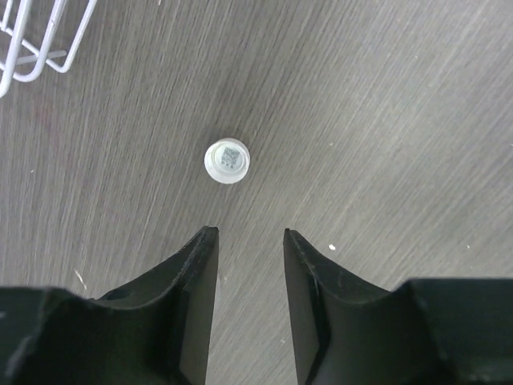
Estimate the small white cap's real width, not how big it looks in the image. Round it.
Approximately 0.03 m.
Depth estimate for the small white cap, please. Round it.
Approximately 0.22 m.
